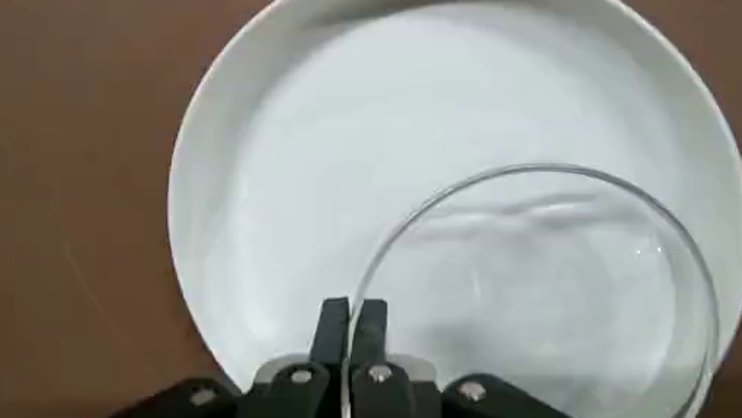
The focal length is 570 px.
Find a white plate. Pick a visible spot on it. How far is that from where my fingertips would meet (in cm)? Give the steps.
Where the fingertips would meet: at (358, 328), depth ≈ 15.6 cm
White plate: at (411, 70), depth ≈ 18.6 cm
Forward = object depth - fingertip depth = 18.6 - 15.6 = 3.0 cm
Right of the fingertips ≈ 1.6 cm
Down from the fingertips ≈ -7.4 cm
Straight-line distance = √(forward² + right² + down²) = √(3.0² + 1.6² + (-7.4)²) = 8.1 cm
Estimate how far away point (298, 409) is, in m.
0.100
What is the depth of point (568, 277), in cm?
18.9
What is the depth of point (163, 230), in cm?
22.0
